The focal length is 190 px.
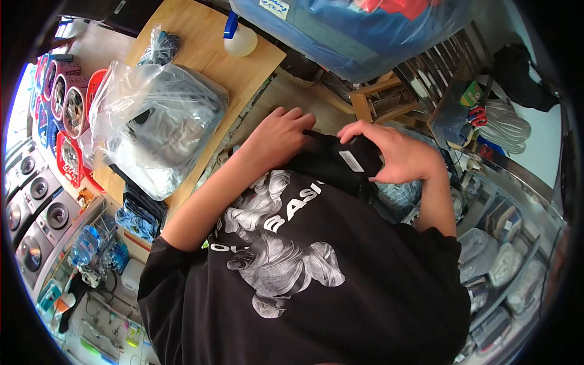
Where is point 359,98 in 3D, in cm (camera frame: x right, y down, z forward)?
(23.6, -28.0, 57.9)

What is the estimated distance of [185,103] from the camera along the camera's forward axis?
377 millimetres

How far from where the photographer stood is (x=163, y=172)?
1.466 ft

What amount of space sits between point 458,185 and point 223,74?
1530 millimetres

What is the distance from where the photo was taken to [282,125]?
0.315 metres

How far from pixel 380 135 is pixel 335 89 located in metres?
0.739

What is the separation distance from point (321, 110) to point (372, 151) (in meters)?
1.182

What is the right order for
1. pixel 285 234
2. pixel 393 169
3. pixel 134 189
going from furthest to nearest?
pixel 134 189
pixel 393 169
pixel 285 234

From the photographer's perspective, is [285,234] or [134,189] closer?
[285,234]

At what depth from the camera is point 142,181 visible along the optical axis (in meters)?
0.431

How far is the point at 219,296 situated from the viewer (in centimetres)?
17.5

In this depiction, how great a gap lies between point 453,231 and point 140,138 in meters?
0.774

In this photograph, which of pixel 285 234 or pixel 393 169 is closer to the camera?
pixel 285 234

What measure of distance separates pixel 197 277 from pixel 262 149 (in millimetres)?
226

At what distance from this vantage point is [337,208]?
0.224 meters

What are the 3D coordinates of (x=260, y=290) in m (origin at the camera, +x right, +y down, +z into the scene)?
(-0.033, 0.119, 0.171)

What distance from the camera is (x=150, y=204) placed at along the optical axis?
2.051ft

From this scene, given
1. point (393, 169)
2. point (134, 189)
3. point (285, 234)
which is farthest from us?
point (134, 189)

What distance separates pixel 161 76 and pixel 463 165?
1228 mm

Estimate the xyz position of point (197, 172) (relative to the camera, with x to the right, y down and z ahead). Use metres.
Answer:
(-0.373, -0.026, 0.671)

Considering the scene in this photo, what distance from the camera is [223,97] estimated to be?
0.478 meters

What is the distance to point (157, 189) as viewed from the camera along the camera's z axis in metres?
0.486
